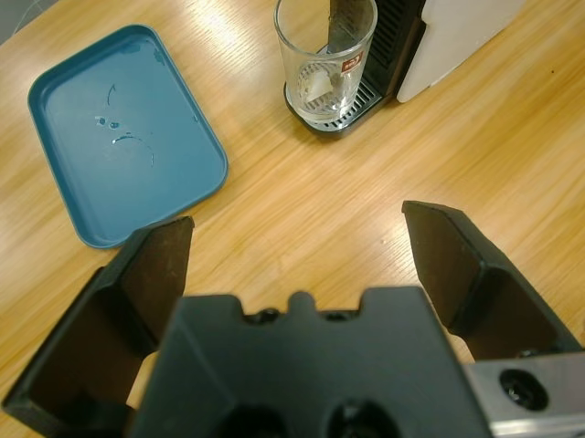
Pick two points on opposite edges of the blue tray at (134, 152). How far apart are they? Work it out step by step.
Real size ~ 17.1 cm
Edges: (53, 173), (192, 97)
Size in the image = sqrt((192 - 53)**2 + (173 - 97)**2) = 158 px
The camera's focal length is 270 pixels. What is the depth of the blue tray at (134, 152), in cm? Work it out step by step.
Distance from the camera = focal length * real size / size in the image = 270 * 17.1 / 158 = 29.2 cm
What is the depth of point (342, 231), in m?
0.271
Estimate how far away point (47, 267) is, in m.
0.279
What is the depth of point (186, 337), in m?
0.050
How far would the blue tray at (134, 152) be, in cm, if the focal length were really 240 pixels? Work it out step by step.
Distance from the camera = focal length * real size / size in the image = 240 * 17.1 / 158 = 26.0 cm
